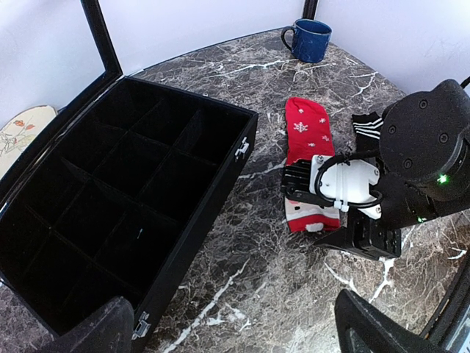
Q1. After spinning the image a half circle, would the sock at [309, 135] lie right or left of centre?
A1. left

Q2. Scanning sideways across the image, starting from which edge, right or left, would the sock at [309, 135] turn up later?
A2. left

